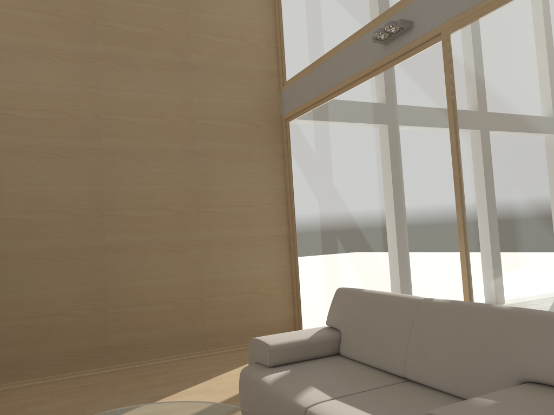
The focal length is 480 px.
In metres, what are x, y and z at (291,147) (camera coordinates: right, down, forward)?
(0.18, -0.71, 5.72)

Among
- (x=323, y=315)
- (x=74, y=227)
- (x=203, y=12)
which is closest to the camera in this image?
(x=74, y=227)

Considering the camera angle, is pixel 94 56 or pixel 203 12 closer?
pixel 94 56

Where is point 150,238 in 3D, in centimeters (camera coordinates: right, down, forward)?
(-133, 32, 507)

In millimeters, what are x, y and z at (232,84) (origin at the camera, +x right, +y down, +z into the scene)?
(-523, -1448, 5621)

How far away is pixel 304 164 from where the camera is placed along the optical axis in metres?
5.46

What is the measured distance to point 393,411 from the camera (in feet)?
6.96

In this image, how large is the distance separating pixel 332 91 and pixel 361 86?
0.45 metres

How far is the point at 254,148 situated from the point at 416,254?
254cm

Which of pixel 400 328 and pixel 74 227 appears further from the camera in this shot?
pixel 74 227

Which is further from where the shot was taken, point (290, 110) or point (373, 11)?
point (290, 110)

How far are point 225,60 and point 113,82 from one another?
131cm

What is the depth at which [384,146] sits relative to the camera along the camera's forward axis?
4169 millimetres

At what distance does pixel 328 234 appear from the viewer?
5042 millimetres

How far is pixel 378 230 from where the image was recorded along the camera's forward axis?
14.0ft

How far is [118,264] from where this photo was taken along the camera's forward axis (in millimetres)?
4906

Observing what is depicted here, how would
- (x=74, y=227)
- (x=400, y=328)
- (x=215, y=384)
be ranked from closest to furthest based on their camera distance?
(x=400, y=328)
(x=215, y=384)
(x=74, y=227)

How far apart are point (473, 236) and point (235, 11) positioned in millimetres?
3967

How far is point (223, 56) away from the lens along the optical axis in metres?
5.60

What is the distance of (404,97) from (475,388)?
2.47 metres

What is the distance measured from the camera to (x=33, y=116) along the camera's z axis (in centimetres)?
468

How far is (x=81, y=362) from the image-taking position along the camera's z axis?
4.68 m

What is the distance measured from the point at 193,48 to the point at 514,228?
13.0 feet
